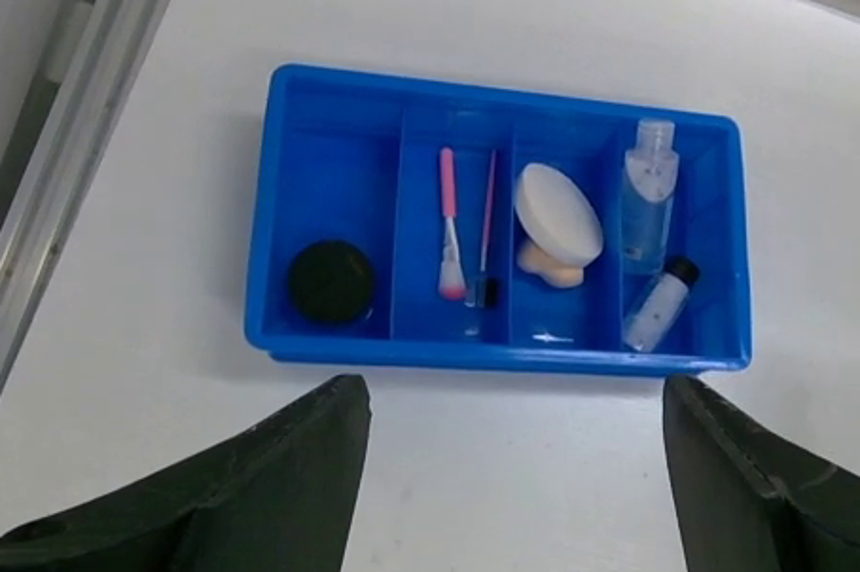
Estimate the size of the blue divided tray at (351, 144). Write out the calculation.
Real span ~ 34.8 cm
Edge pixels: (256, 211), (744, 231)
Span in the image = sqrt((744 - 256)**2 + (231 - 211)**2) = 488 px
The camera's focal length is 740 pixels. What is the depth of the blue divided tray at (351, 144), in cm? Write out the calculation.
Distance from the camera = focal length * real span / span in the image = 740 * 34.8 / 488 = 52.8 cm
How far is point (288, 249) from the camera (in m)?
0.553
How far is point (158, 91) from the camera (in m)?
0.569
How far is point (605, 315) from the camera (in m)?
0.577
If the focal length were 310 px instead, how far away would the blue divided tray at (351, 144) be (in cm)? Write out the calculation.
Distance from the camera = focal length * real span / span in the image = 310 * 34.8 / 488 = 22.1 cm
